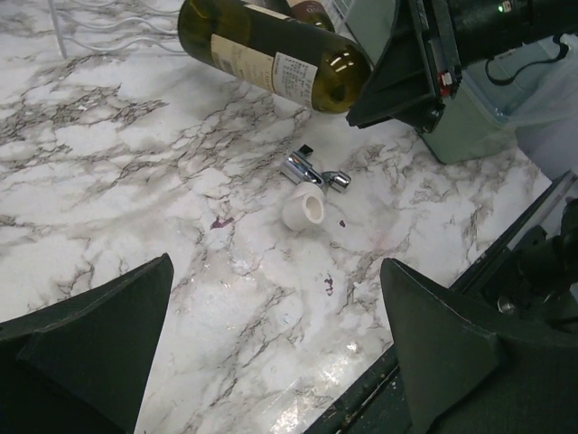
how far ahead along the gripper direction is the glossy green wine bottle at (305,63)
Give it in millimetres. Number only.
242

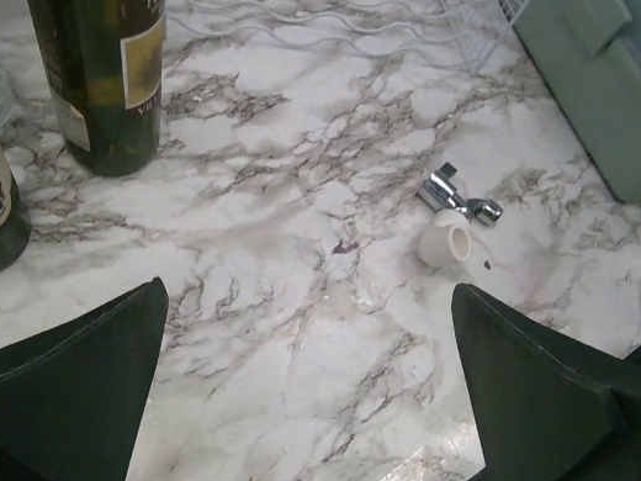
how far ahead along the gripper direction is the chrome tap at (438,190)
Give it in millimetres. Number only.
248

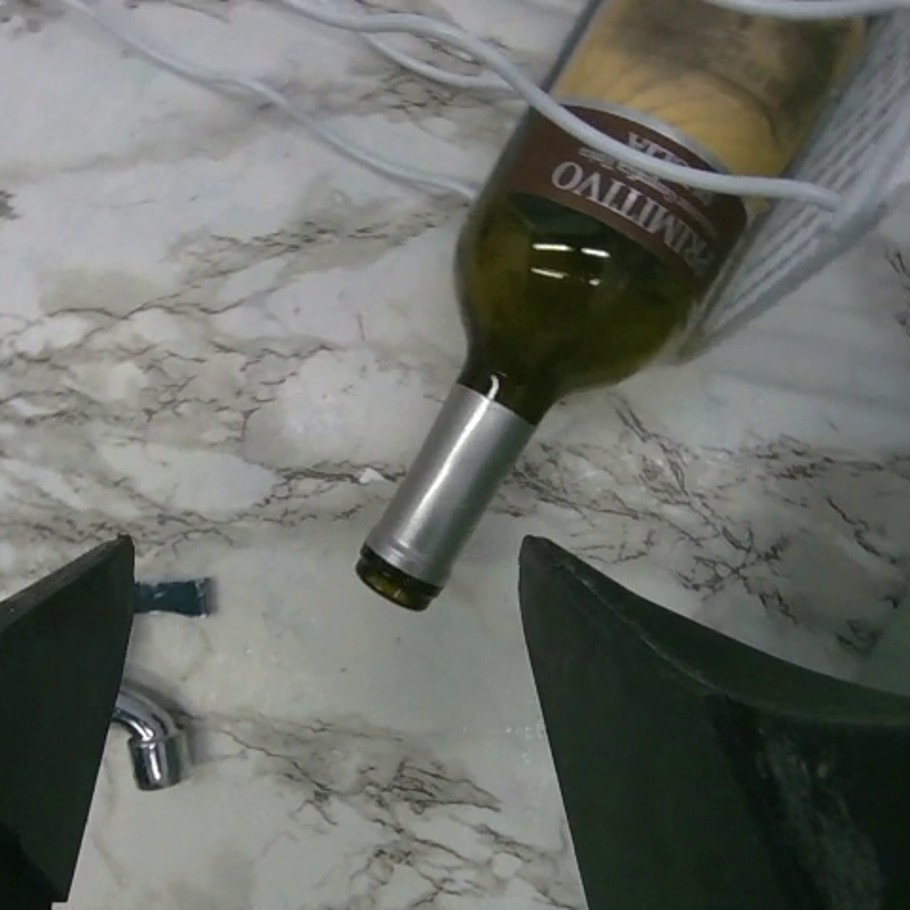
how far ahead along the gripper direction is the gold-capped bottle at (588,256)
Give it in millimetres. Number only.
86

